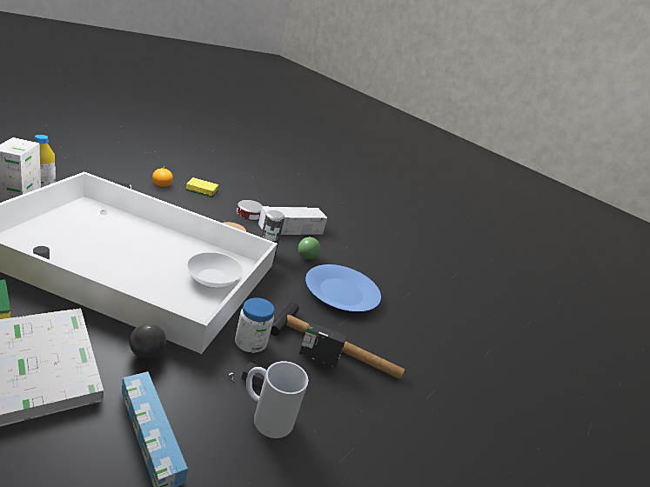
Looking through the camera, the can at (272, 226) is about 1259 millimetres away.
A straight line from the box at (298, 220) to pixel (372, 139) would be 1528 millimetres long.
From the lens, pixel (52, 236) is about 1138 millimetres away.
